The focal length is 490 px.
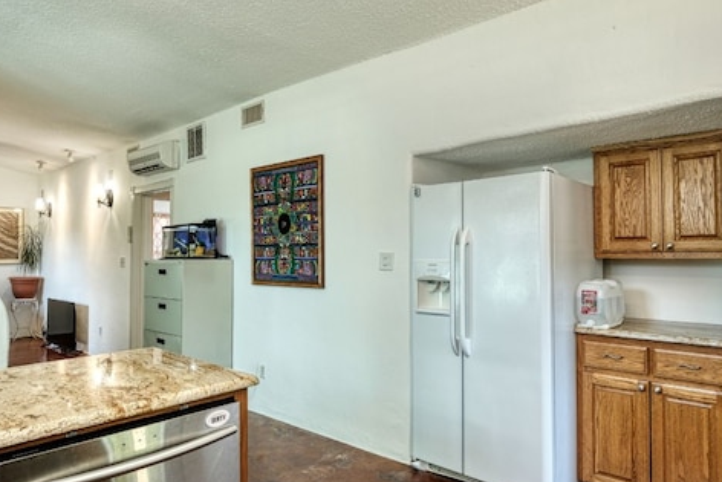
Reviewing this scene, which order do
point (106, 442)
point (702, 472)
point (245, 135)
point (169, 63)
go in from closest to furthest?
point (106, 442) → point (702, 472) → point (169, 63) → point (245, 135)

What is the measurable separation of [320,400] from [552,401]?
5.65 ft

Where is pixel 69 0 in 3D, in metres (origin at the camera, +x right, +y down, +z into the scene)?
(-1.46, -1.21, 2.58)

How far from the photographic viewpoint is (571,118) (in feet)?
7.52

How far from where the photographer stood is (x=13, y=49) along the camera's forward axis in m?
3.28

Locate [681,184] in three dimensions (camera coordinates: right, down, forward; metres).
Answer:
(1.63, -0.29, 2.38)

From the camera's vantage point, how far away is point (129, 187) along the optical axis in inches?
226

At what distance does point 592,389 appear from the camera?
2.47 meters

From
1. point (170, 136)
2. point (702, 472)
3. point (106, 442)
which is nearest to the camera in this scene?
point (106, 442)

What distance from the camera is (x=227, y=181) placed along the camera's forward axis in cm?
437

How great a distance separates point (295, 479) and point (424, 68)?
249 centimetres

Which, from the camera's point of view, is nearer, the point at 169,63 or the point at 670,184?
the point at 670,184

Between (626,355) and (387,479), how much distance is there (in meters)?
1.46

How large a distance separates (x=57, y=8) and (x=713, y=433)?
3797mm

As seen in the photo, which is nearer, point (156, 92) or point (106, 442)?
point (106, 442)

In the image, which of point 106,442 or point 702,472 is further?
point 702,472

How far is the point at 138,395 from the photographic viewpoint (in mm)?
1370

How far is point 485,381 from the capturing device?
2.53m

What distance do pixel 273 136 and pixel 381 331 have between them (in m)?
1.80

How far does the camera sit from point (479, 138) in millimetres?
2644

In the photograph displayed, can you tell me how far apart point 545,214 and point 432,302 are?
2.86 ft

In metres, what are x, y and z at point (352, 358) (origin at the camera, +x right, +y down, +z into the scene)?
(-0.05, 0.79, 3.29)

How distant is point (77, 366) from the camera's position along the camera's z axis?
1767 millimetres
